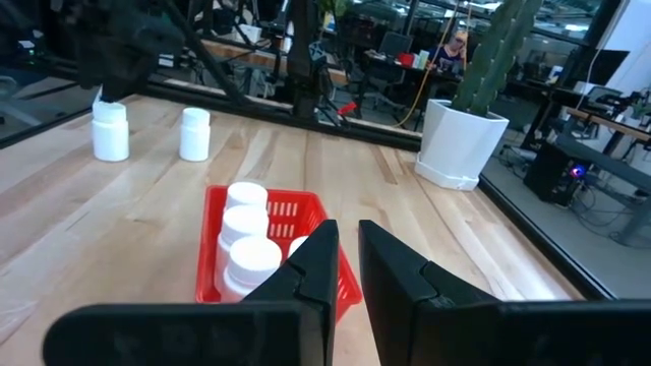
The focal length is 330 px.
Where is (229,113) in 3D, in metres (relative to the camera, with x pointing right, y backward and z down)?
(-0.208, -0.734, -0.154)

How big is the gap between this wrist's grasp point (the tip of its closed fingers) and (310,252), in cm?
3.3

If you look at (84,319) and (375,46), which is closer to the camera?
(84,319)

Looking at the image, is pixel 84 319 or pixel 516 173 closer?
pixel 84 319

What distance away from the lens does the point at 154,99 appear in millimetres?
706

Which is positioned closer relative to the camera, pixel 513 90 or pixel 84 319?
pixel 84 319

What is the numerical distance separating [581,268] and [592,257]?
241.7cm

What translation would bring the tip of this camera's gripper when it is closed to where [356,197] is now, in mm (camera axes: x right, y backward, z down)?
(41, -400, 5)

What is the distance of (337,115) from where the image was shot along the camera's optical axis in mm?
779

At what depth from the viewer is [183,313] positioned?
33 millimetres

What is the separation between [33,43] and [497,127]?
945 millimetres

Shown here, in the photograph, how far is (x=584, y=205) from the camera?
3028mm

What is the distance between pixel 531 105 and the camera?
3.570m

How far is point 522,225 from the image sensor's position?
53.0cm

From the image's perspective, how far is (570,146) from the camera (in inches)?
112.34

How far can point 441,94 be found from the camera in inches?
139.33

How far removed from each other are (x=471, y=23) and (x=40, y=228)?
4101 millimetres

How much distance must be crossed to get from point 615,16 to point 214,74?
4.476m

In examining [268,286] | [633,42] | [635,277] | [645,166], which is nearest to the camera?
[268,286]

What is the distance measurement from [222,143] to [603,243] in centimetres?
305.4

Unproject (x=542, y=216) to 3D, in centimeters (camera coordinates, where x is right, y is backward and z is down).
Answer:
(181.9, -270.5, 27.7)

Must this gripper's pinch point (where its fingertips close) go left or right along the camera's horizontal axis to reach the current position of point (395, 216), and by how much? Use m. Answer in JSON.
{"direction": "right", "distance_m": 0.095}

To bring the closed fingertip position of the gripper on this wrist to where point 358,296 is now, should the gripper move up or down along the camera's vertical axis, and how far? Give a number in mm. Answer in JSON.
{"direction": "down", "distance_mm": 62}

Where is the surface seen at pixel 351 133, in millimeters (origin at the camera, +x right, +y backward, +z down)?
(66, -762, -113)

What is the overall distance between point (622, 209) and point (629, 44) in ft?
5.695

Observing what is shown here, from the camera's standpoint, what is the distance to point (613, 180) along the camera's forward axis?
120.20 inches

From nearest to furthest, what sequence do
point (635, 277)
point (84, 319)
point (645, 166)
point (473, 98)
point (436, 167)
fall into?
point (84, 319), point (473, 98), point (436, 167), point (635, 277), point (645, 166)
